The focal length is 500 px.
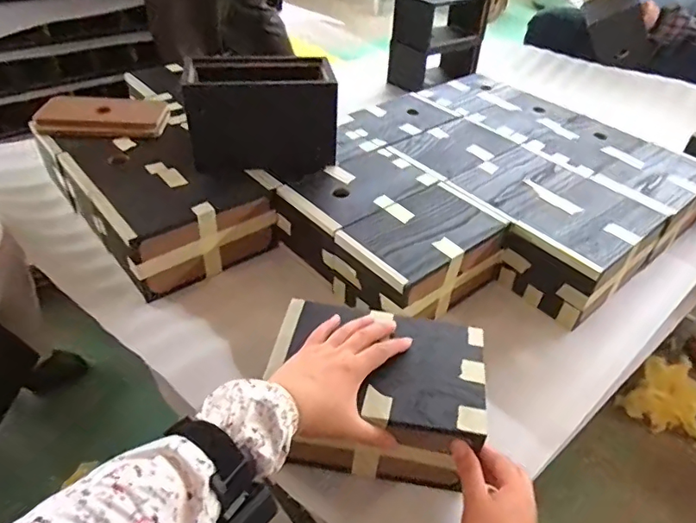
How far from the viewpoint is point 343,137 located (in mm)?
877

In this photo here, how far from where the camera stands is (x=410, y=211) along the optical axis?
28.21 inches

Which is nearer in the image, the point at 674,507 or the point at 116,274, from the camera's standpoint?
the point at 116,274

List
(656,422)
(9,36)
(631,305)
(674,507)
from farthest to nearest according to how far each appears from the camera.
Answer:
1. (9,36)
2. (656,422)
3. (674,507)
4. (631,305)

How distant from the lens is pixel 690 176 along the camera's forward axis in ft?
2.709

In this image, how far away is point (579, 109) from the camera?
139.8 centimetres

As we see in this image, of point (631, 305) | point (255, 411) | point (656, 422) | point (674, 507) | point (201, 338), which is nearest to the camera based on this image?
point (255, 411)

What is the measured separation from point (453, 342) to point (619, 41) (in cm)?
127.3

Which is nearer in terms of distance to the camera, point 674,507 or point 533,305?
point 533,305

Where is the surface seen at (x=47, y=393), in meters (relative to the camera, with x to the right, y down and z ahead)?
(-0.589, 0.258, 1.015)

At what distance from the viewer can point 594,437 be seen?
98.1 centimetres

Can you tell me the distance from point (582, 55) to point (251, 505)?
1.476m

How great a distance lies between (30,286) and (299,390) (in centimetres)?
63.2

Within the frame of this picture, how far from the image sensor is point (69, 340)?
987 millimetres

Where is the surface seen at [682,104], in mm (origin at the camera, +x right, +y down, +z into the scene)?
(846, -396, 1235)

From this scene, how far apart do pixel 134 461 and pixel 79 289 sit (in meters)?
0.510

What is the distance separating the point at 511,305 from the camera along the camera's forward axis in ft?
2.421

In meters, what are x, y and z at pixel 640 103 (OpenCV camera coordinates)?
(0.770, -0.417, 1.292)

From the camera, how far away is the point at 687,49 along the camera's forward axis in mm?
1418

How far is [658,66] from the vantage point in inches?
57.93

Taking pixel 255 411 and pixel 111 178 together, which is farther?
pixel 111 178

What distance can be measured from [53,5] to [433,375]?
140.3 cm

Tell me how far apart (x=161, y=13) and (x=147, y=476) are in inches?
58.76
